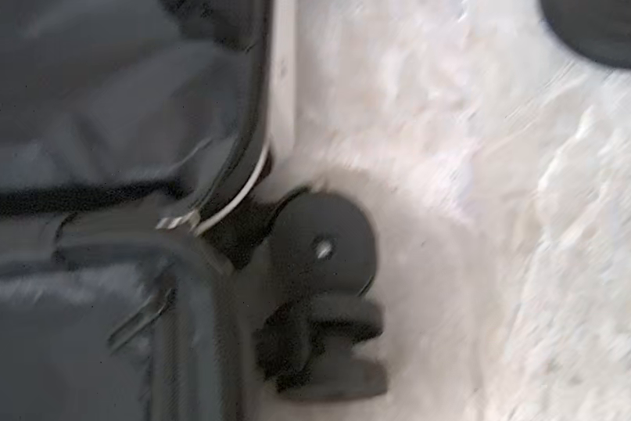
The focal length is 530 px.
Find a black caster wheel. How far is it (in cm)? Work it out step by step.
Position in the image: (324, 248)
Edges: (269, 243), (375, 243)
Apparent size = 375 - 269 = 106 px
Actual size ≈ 5.8 cm
Depth = focal length · actual size / apparent size = 530 · 5.8 / 106 = 29.0 cm
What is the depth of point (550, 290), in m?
0.294
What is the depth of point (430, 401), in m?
0.285
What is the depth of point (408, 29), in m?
0.360
